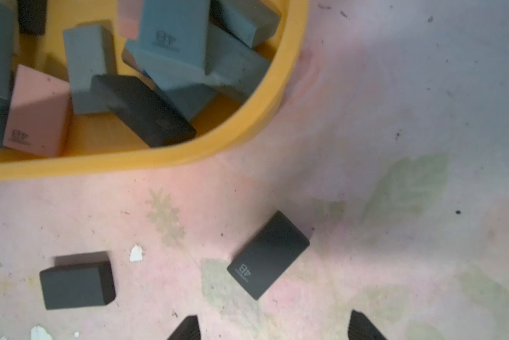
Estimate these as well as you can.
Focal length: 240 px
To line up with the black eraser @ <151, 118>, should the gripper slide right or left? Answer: left
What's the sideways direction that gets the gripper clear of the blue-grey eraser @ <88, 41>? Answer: right
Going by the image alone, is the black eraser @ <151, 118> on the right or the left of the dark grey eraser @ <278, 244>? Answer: left
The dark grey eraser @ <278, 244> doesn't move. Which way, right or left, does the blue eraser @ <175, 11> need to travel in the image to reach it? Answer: right
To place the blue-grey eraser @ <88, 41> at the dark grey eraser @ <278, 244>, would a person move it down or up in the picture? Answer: down
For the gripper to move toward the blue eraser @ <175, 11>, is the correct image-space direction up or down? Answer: up
